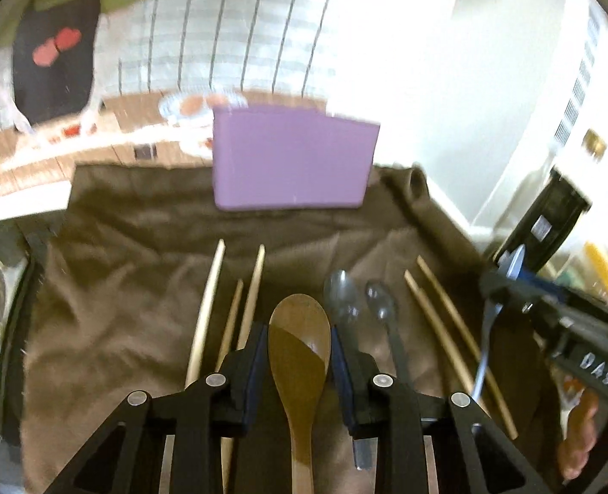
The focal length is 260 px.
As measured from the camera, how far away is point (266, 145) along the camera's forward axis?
0.240 m

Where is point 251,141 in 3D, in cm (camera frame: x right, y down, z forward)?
(-5.0, -10.1, 23.4)

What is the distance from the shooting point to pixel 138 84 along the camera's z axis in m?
0.235

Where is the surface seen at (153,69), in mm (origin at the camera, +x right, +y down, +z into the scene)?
(-182, -222, 229)

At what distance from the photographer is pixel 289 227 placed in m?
0.273

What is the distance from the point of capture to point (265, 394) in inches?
6.13

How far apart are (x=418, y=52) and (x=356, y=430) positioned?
0.439 metres

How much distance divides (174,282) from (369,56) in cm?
36.5

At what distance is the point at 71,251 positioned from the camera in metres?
0.172

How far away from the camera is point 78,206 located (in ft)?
0.699

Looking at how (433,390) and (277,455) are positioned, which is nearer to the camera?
(277,455)

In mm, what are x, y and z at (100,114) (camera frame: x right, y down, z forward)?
(-268, -182, 239)

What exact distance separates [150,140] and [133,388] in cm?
29.9

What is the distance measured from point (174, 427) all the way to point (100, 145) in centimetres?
37.0

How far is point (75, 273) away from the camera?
0.531ft

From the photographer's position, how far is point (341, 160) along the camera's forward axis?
27.7 cm

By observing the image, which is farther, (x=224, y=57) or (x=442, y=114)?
(x=442, y=114)

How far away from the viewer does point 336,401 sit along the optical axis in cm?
16.1

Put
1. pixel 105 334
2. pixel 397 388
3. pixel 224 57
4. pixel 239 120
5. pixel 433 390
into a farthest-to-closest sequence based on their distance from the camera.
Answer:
pixel 224 57
pixel 239 120
pixel 433 390
pixel 105 334
pixel 397 388

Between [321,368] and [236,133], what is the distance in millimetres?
210

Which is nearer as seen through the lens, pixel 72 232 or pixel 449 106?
pixel 72 232

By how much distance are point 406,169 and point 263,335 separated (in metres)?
0.304

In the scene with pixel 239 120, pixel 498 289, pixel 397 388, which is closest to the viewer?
pixel 397 388
